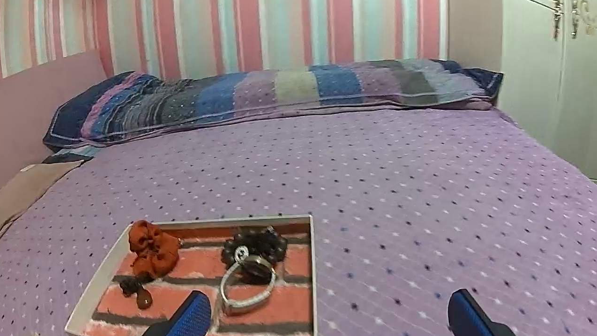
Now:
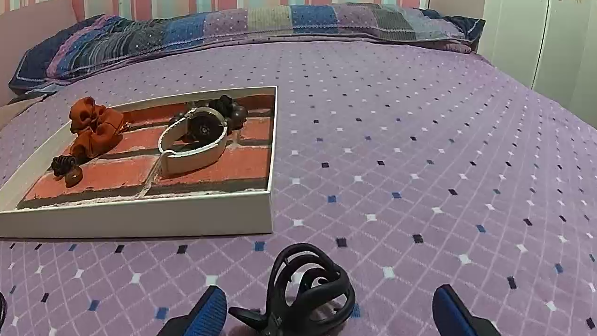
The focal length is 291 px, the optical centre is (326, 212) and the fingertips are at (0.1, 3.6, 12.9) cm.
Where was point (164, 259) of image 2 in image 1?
out of view
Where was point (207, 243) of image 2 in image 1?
out of view
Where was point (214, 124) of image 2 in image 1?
[263, 271]
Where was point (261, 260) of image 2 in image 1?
out of view
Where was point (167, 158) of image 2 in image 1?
[231, 307]
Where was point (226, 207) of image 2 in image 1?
out of view
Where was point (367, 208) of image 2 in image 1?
out of view
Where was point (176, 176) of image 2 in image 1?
[238, 315]
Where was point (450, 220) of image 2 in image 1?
out of view
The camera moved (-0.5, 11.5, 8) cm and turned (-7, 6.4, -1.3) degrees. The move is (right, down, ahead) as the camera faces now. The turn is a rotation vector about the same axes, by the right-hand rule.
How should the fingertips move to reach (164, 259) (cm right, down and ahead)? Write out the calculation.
In image 1: out of view, so can't triangulate
Depth: about 16.5 cm
Right of the camera: about -10.4 cm
Down from the camera: about 3.1 cm
From the fingertips = (right, down, depth) - fingertips = (-10.4, 3.1, 16.5) - (0.1, 3.6, 12.9) = (-10.5, -0.5, 3.6) cm
Between the fingers? no
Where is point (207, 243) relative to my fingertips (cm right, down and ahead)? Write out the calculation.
In image 1: out of view, so can't triangulate
Depth: about 17.9 cm
Right of the camera: about -7.8 cm
Down from the camera: about 2.1 cm
From the fingertips = (right, down, depth) - fingertips = (-7.8, 2.1, 17.9) - (0.1, 3.6, 12.9) = (-7.9, -1.5, 5.0) cm
Between the fingers? no
